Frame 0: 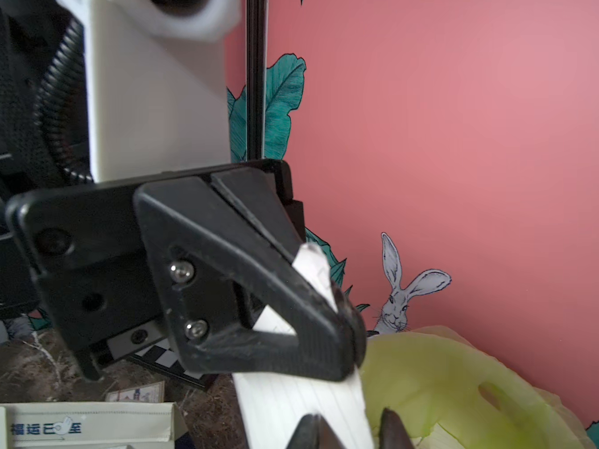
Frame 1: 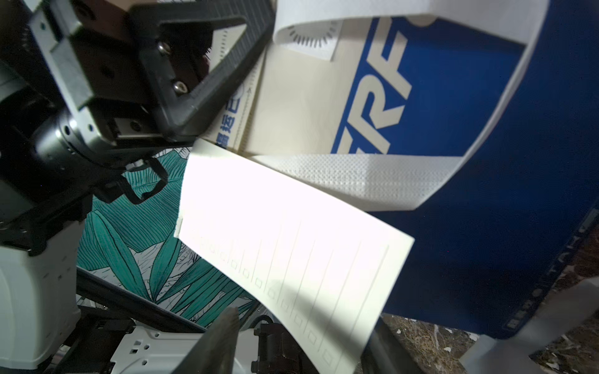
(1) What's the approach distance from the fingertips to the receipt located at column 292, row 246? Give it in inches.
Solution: 0.7
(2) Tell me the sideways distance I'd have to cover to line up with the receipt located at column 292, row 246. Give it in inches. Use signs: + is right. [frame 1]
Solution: -0.1
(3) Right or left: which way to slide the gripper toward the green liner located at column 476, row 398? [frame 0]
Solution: right
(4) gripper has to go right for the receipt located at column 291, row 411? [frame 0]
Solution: no
